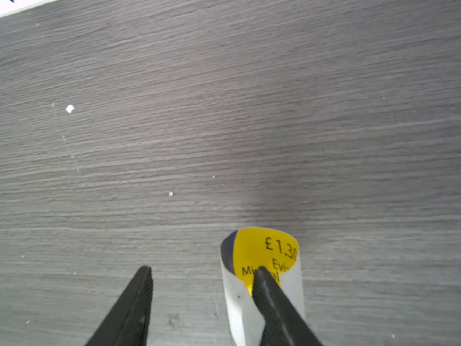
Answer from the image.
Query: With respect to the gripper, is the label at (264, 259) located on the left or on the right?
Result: Right.
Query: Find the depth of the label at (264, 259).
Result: About 3.7 inches.
